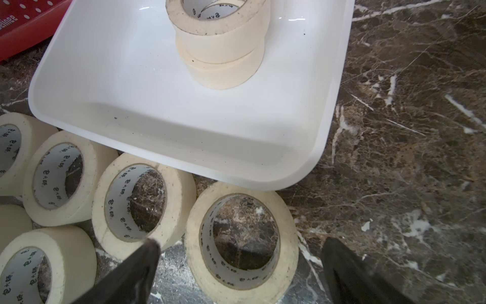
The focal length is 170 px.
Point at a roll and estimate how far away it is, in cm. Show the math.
Pixel: (228, 284)
Edges: (185, 242), (297, 242)
Apparent size = 297 - 185 = 112 px
Physical size ≈ 11.0 cm
Distance = focal length * physical size / apparent size = 170 * 11.0 / 112 = 16.7 cm
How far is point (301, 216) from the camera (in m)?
0.193
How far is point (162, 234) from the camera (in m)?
0.179
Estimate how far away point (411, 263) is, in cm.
16.7
